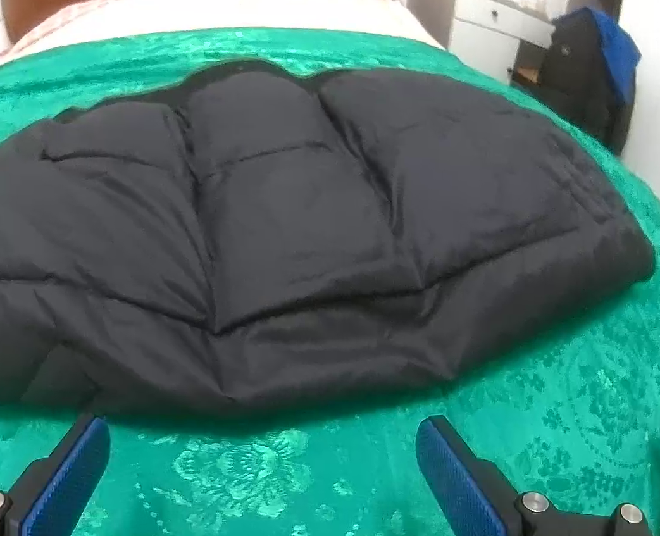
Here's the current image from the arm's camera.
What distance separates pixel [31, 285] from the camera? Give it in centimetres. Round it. 14 cm
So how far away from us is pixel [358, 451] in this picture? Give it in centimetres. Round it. 18 cm
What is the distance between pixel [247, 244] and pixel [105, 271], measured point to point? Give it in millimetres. 73 mm
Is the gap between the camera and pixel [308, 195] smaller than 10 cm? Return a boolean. False
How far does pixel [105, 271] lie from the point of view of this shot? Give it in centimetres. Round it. 17 cm
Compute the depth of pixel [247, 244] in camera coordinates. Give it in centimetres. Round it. 20 cm
